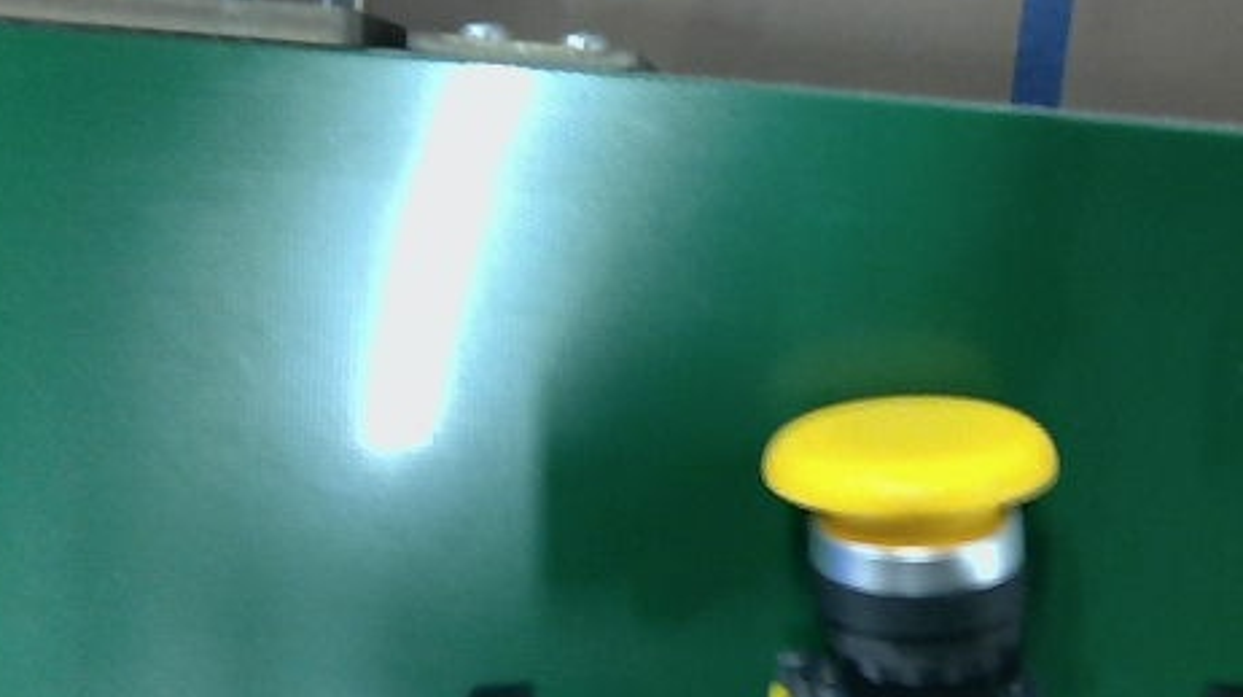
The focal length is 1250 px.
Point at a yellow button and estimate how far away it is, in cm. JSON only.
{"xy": [899, 472], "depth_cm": 17.3}
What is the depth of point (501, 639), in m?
0.192
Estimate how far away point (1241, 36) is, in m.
0.251
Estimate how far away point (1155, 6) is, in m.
0.249
